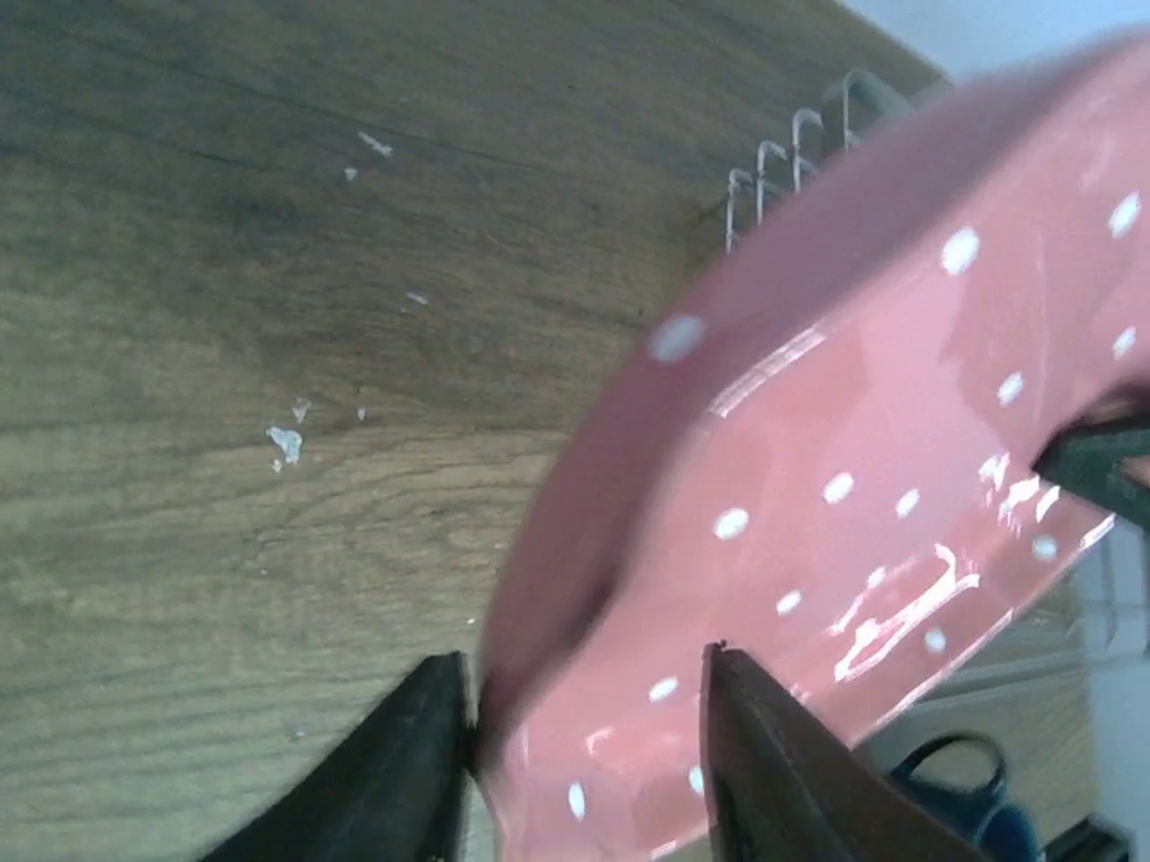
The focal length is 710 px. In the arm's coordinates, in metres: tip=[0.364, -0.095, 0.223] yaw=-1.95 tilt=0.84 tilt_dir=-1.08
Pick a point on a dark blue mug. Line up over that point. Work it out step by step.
Dark blue mug: pixel (983, 816)
Going straight down, the gripper lands at: (260, 607)
Gap right in the image ~ 0.376 m
Gap up in the image ~ -0.131 m
Image right, in the arm's axes = (cos(yaw), sin(yaw)) = (cos(-1.95), sin(-1.95)) = (-0.370, -0.929)
Image up, in the arm's axes = (-sin(yaw), cos(yaw)) = (0.929, -0.370)
Move = gap right * image right + gap up * image up = 0.376 * (-0.370, -0.929) + (-0.131) * (0.929, -0.370) = (-0.261, -0.301) m
Goal = tip + move = (0.364, -0.095) + (-0.261, -0.301) = (0.103, -0.396) m
Distance to move = sqrt((-0.261)**2 + (-0.301)**2) = 0.398 m
Lined up before the move (within 0.02 m)? 0.398 >= 0.02, so no
